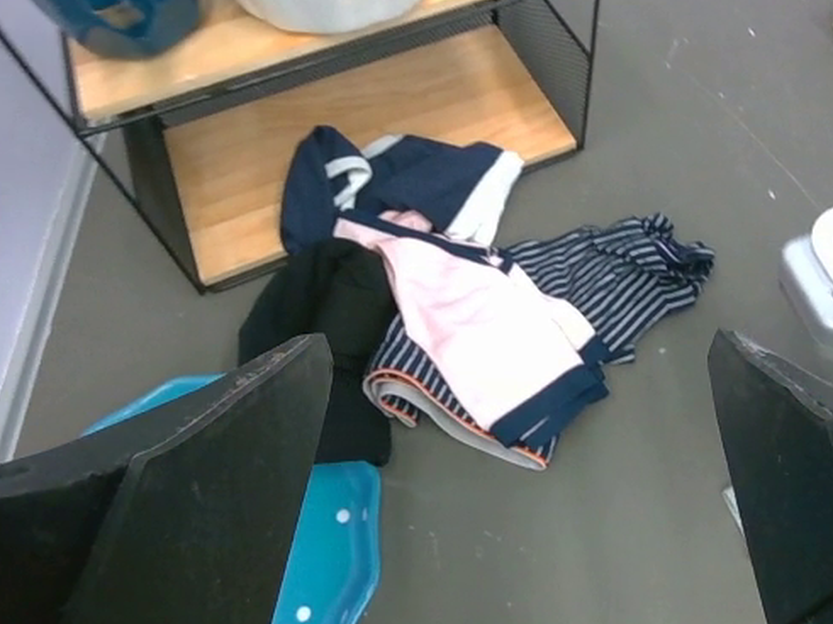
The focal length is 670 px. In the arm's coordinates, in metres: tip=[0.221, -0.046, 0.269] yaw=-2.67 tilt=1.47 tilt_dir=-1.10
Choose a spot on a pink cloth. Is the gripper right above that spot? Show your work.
Pink cloth: pixel (472, 316)
Going straight down, the gripper lands at: (521, 561)
Error right in the image ≈ -0.031 m
Error up in the image ≈ 0.134 m
Image right, in the arm's axes = (cos(yaw), sin(yaw)) = (cos(-2.67), sin(-2.67)) = (-0.891, -0.454)
Image up, in the arm's axes = (-sin(yaw), cos(yaw)) = (0.454, -0.891)
Move = error right × image right + error up × image up = -0.031 × (-0.891, -0.454) + 0.134 × (0.454, -0.891) = (0.088, -0.105) m
New position = tip + move = (0.221, -0.046) + (0.088, -0.105) = (0.309, -0.151) m
Length of the move = √(0.088² + (-0.105)²) = 0.137 m
Lined up (within 0.02 m)? 0.137 ≥ 0.02, so no
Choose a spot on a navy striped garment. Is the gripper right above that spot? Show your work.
Navy striped garment: pixel (623, 273)
Going straight down, the gripper lands at: (521, 561)
Error right in the image ≈ 0.067 m
Error up in the image ≈ 0.170 m
Image right, in the arm's axes = (cos(yaw), sin(yaw)) = (cos(-2.67), sin(-2.67)) = (-0.891, -0.454)
Image up, in the arm's axes = (-sin(yaw), cos(yaw)) = (0.454, -0.891)
Move = error right × image right + error up × image up = 0.067 × (-0.891, -0.454) + 0.170 × (0.454, -0.891) = (0.017, -0.182) m
New position = tip + move = (0.221, -0.046) + (0.017, -0.182) = (0.238, -0.228) m
Length of the move = √(0.017² + (-0.182)²) = 0.183 m
Lined up (within 0.02 m)? 0.183 ≥ 0.02, so no
